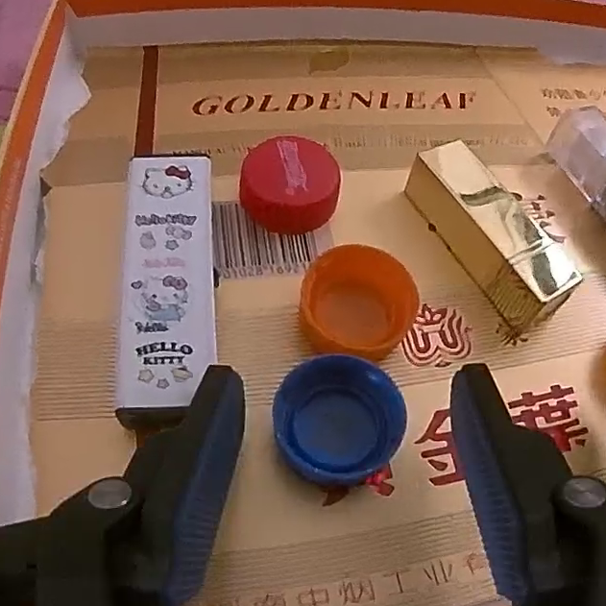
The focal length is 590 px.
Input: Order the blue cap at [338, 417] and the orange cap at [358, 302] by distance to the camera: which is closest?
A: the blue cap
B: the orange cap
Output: A
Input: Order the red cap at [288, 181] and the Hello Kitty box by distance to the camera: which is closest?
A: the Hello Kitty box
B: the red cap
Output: A
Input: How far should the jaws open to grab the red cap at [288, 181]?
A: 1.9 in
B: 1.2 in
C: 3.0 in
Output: B
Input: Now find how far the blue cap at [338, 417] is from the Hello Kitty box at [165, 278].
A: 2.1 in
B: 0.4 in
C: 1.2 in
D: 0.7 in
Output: A
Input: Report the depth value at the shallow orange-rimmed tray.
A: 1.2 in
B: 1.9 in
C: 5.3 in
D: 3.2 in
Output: C
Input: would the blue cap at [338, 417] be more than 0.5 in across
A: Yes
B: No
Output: A
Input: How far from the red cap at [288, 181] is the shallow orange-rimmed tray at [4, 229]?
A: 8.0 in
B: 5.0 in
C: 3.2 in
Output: C
